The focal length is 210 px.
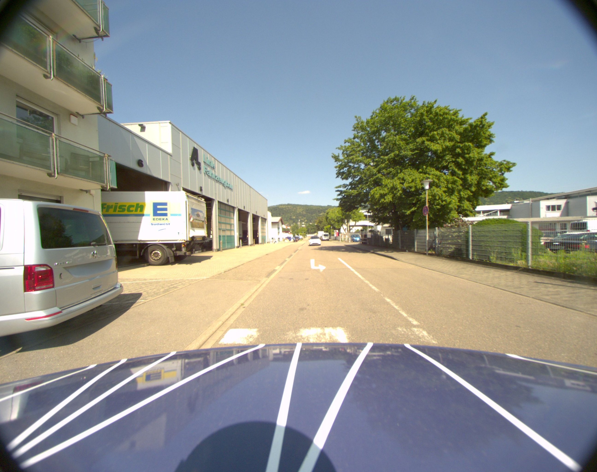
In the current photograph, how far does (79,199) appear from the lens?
7616 mm

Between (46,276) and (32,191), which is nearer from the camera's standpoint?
(46,276)

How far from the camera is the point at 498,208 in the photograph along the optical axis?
57.8 metres

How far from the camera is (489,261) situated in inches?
347

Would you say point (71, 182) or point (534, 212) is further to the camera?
point (534, 212)

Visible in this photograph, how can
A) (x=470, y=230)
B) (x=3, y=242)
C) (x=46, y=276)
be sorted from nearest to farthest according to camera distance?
(x=3, y=242) < (x=46, y=276) < (x=470, y=230)

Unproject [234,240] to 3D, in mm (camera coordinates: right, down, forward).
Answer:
(-7443, 261, 23810)

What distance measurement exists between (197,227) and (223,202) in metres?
9.78

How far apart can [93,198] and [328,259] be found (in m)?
11.7

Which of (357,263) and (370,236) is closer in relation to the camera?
(357,263)

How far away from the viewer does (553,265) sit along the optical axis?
6901 mm

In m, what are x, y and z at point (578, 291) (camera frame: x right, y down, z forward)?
(6.94, 1.32, 5.21)

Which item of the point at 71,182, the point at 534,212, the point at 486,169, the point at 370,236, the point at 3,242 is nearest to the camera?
the point at 3,242

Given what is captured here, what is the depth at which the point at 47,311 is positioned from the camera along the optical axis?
2.61m

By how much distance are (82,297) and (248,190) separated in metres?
27.2

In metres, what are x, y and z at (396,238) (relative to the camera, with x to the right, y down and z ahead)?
(8.61, 0.01, 18.57)

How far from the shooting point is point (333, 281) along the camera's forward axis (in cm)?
741

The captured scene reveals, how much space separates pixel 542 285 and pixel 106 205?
54.5 ft

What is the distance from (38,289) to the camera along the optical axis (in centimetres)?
254

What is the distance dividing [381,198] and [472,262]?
22.6ft

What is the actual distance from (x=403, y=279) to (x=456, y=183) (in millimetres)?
9118

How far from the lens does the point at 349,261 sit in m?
12.5

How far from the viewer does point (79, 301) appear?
3.09 meters
